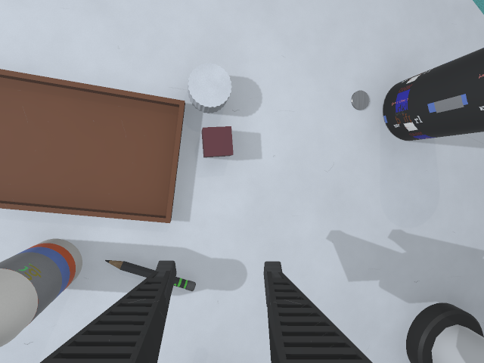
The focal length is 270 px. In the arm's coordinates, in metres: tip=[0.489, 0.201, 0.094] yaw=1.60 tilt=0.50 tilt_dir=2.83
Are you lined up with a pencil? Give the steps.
Pencil: at (147, 271)
Where the gripper would land: (206, 222)
Error right in the image ≈ -0.055 m
Error up in the image ≈ -0.043 m
Image right, in the arm's axes = (cos(yaw), sin(yaw)) = (cos(1.60), sin(1.60)) = (-0.029, 1.000)
Image up, in the arm's axes = (-sin(yaw), cos(yaw)) = (-1.000, -0.029)
Move = error right · image right + error up · image up = -0.055 · (-0.029, 1.000) + (-0.043) · (-1.000, -0.029) = (0.045, -0.054) m
Target = tip + move = (0.489, 0.201) + (0.045, -0.054) = (0.534, 0.147) m
Length of the move = √(0.045² + (-0.054)²) = 0.070 m
Lined up (within 0.02 m)? 0.070 ≥ 0.02, so no
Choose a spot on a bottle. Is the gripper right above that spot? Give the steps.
Bottle: at (34, 283)
Where the gripper would land: (206, 222)
Error right in the image ≈ -0.117 m
Error up in the image ≈ -0.023 m
Image right, in the arm's axes = (cos(yaw), sin(yaw)) = (cos(1.60), sin(1.60)) = (-0.029, 1.000)
Image up, in the arm's axes = (-sin(yaw), cos(yaw)) = (-1.000, -0.029)
Move = error right · image right + error up · image up = -0.117 · (-0.029, 1.000) + (-0.023) · (-1.000, -0.029) = (0.026, -0.116) m
Target = tip + move = (0.489, 0.201) + (0.026, -0.116) = (0.515, 0.085) m
Length of the move = √(0.026² + (-0.116)²) = 0.119 m
Lined up (within 0.02 m)? 0.119 ≥ 0.02, so no
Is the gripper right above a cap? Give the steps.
Cap: at (209, 88)
Where the gripper would land: (206, 222)
Error right in the image ≈ 0.000 m
Error up in the image ≈ 0.123 m
Image right, in the arm's axes = (cos(yaw), sin(yaw)) = (cos(1.60), sin(1.60)) = (-0.029, 1.000)
Image up, in the arm's axes = (-sin(yaw), cos(yaw)) = (-1.000, -0.029)
Move = error right · image right + error up · image up = 0.000 · (-0.029, 1.000) + 0.123 · (-1.000, -0.029) = (-0.123, -0.004) m
Target = tip + move = (0.489, 0.201) + (-0.123, -0.004) = (0.366, 0.197) m
Length of the move = √((-0.123)² + (-0.004)²) = 0.123 m
Lined up (within 0.02 m)? 0.123 ≥ 0.02, so no
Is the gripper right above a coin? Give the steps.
Coin: at (360, 100)
Where the gripper would land: (206, 222)
Error right in the image ≈ 0.163 m
Error up in the image ≈ 0.128 m
Image right, in the arm's axes = (cos(yaw), sin(yaw)) = (cos(1.60), sin(1.60)) = (-0.029, 1.000)
Image up, in the arm's axes = (-sin(yaw), cos(yaw)) = (-1.000, -0.029)
Move = error right · image right + error up · image up = 0.163 · (-0.029, 1.000) + 0.128 · (-1.000, -0.029) = (-0.133, 0.159) m
Target = tip + move = (0.489, 0.201) + (-0.133, 0.159) = (0.356, 0.360) m
Length of the move = √((-0.133)² + 0.159²) = 0.207 m
Lined up (within 0.02 m)? 0.207 ≥ 0.02, so no
